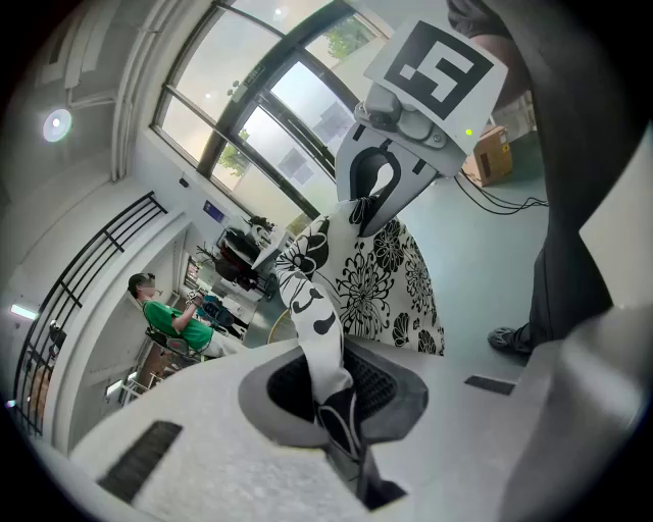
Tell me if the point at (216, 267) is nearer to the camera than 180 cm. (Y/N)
N
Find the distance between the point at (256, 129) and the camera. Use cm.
Around 172 cm
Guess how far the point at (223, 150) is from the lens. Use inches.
Around 76 in
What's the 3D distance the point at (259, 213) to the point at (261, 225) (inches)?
Around 20 in
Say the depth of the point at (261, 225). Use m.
Around 2.41 m
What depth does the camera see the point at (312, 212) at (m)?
Around 2.59 m
